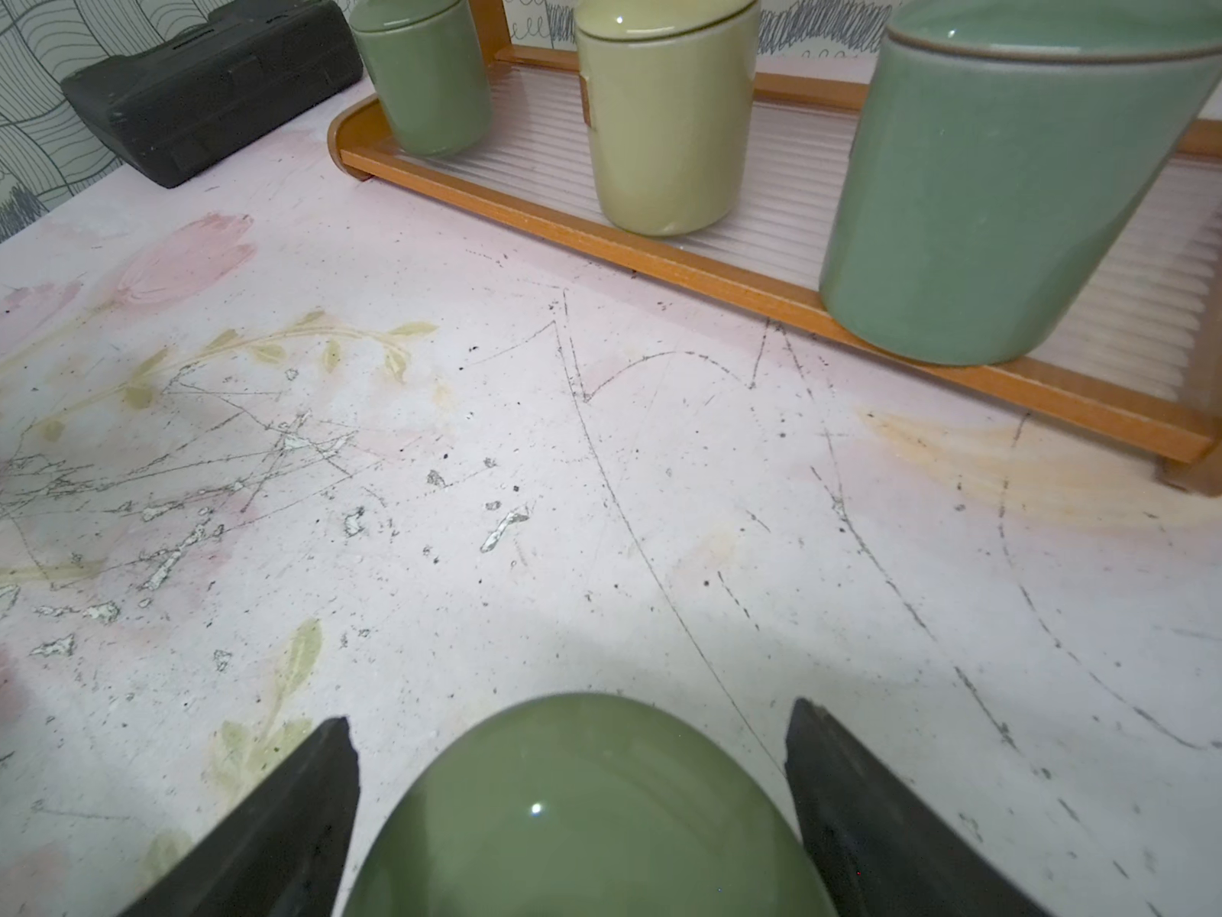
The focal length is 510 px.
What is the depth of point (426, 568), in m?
0.199
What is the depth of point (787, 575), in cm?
17.3
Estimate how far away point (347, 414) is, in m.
0.256
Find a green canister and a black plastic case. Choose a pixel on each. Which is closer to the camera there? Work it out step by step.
Green canister: pixel (415, 36), depth ≈ 30.4 cm
Black plastic case: pixel (180, 103), depth ≈ 43.6 cm
Comparison: 30.4 < 43.6
Closer to the camera: green canister
